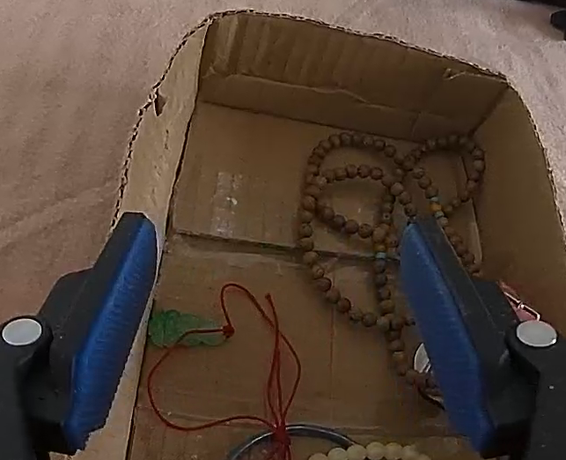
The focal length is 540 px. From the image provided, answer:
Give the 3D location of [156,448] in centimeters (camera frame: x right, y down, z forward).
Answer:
(-4.6, 8.6, 19.3)

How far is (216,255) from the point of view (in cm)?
23.8

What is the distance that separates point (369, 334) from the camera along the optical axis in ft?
0.772

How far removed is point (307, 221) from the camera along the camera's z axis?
0.250 m

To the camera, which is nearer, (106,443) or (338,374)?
(106,443)

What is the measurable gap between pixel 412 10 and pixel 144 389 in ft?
1.016

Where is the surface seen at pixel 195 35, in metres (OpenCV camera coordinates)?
(-0.038, -0.084, 0.224)

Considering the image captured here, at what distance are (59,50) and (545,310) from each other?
11.02 inches

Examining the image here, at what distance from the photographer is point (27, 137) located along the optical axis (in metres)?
0.246

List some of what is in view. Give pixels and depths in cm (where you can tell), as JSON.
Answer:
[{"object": "brown bead necklace", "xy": [362, 204]}, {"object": "green jade pendant", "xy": [186, 324], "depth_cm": 22.1}, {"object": "open cardboard box", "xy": [362, 63], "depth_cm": 25.4}]

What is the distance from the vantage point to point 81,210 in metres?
0.235

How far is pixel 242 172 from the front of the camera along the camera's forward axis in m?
0.259

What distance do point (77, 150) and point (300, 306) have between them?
0.128 meters

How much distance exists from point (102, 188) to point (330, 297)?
11.4 cm

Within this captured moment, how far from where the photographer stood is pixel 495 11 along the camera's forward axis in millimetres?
392

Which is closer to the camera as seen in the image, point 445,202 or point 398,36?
point 445,202

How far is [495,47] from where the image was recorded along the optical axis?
0.367 metres

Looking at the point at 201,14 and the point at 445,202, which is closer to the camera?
the point at 445,202
